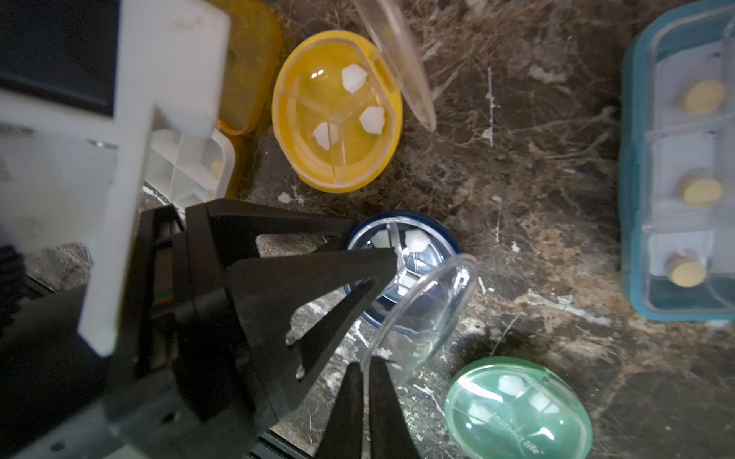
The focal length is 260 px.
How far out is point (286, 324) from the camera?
90 mm

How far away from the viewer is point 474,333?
0.161 metres

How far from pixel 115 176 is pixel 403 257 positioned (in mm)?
126

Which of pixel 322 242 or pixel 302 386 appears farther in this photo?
pixel 322 242

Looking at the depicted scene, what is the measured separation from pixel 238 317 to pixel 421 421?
176 millimetres

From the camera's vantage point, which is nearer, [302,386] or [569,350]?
[302,386]

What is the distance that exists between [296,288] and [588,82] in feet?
0.489

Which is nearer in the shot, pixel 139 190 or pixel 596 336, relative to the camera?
pixel 139 190

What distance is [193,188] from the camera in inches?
7.71

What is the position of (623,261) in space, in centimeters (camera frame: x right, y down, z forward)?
(11.8, 1.5, 11.8)

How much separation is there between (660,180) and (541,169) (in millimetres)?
44

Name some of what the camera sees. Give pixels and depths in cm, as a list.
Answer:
- shut green pillbox [516,404]: 15.6 cm
- navy round pillbox [437,238]: 13.6 cm

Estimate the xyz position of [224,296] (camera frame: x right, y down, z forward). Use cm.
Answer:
(-4.4, 2.0, 8.0)

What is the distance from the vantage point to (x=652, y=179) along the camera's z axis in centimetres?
11.0

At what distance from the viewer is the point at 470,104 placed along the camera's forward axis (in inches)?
5.13

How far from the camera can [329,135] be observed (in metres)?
0.150

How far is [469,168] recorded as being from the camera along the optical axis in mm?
138

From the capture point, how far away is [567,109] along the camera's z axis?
119 millimetres
